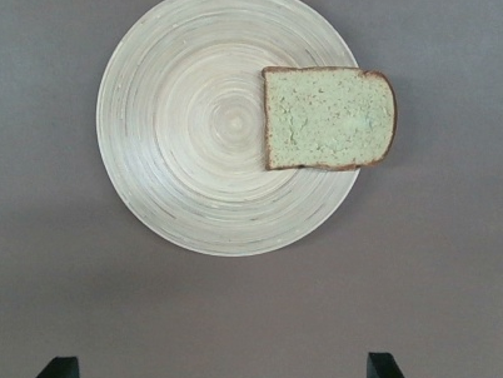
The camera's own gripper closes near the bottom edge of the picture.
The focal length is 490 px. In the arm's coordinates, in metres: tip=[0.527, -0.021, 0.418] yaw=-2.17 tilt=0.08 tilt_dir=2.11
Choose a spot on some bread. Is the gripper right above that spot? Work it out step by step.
Bread: at (332, 115)
Spot straight below the gripper: (259, 177)
Gap right in the picture ≈ 0.080 m
Gap up in the picture ≈ 0.071 m
Picture right, in the arm's axes = (cos(yaw), sin(yaw)) = (cos(-2.17), sin(-2.17)) = (-0.564, -0.826)
Picture up, in the arm's axes = (-sin(yaw), cos(yaw)) = (0.826, -0.564)
Move = gap right · picture right + gap up · picture up = 0.080 · (-0.564, -0.826) + 0.071 · (0.826, -0.564) = (0.014, -0.106) m
Target = tip + move = (0.527, -0.021) + (0.014, -0.106) = (0.541, -0.127) m
Length of the move = √(0.014² + (-0.106)²) = 0.107 m
Lined up (within 0.02 m)? 0.107 ≥ 0.02, so no
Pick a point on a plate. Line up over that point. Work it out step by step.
Plate: at (182, 88)
Spot straight below the gripper: (259, 177)
Gap right in the picture ≈ -0.087 m
Gap up in the picture ≈ 0.104 m
Picture right, in the arm's axes = (cos(yaw), sin(yaw)) = (cos(-2.17), sin(-2.17)) = (-0.564, -0.826)
Picture up, in the arm's axes = (-sin(yaw), cos(yaw)) = (0.826, -0.564)
Move = gap right · picture right + gap up · picture up = -0.087 · (-0.564, -0.826) + 0.104 · (0.826, -0.564) = (0.135, 0.013) m
Target = tip + move = (0.527, -0.021) + (0.135, 0.013) = (0.662, -0.008) m
Length of the move = √(0.135² + 0.013²) = 0.136 m
Lined up before the move (within 0.02 m)? 0.136 ≥ 0.02, so no
